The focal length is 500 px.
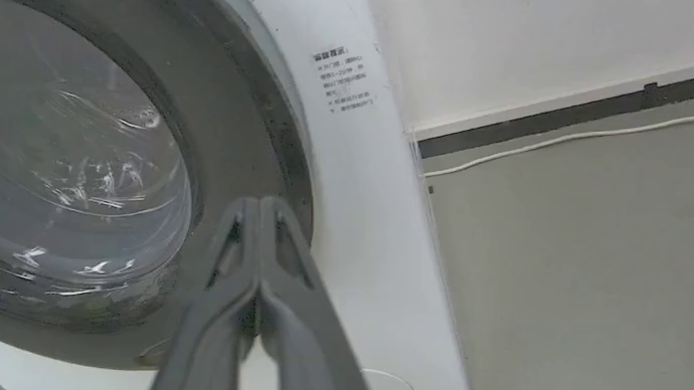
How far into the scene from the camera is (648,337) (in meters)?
0.661

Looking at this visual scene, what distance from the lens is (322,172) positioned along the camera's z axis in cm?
37.7

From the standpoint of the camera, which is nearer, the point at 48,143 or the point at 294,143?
the point at 294,143

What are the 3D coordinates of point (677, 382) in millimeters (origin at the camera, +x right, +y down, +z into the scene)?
(358, 206, 614)

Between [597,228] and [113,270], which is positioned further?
[597,228]

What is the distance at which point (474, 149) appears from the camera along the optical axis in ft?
3.315

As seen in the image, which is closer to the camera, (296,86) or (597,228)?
(296,86)

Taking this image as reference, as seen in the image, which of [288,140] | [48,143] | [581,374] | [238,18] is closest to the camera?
[238,18]

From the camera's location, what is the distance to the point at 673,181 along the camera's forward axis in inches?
32.82

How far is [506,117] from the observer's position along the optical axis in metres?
0.970

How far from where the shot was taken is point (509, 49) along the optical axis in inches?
35.36

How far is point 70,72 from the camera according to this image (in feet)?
1.220

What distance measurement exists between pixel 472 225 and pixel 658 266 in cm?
25.0

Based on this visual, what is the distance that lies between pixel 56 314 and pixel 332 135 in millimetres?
342

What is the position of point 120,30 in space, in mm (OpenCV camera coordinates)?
(-138, -102, 281)

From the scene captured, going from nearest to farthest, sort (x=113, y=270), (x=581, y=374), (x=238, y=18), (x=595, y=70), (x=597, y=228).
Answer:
(x=238, y=18), (x=113, y=270), (x=581, y=374), (x=597, y=228), (x=595, y=70)

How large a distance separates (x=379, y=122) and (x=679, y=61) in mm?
790

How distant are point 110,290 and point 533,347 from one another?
1.727ft

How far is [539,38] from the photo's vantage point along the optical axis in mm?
888

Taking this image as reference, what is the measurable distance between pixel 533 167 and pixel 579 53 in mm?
202

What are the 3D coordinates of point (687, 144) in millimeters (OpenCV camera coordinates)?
(532, -82, 885)

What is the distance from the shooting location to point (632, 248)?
2.496 feet

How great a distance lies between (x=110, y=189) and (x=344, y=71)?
273 millimetres
